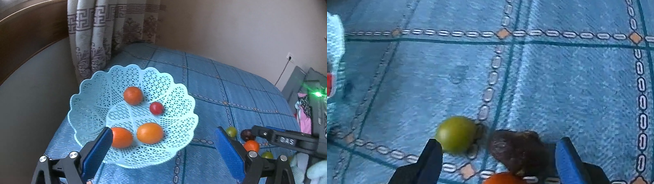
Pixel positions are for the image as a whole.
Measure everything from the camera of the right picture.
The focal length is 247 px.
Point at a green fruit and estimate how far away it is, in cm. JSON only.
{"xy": [455, 134], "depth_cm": 17.0}
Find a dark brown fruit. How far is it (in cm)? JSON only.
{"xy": [521, 151], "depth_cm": 14.1}
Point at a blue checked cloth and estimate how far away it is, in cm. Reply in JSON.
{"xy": [581, 56], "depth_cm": 20.5}
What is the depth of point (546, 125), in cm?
18.1
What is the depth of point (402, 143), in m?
0.20
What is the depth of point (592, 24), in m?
0.22
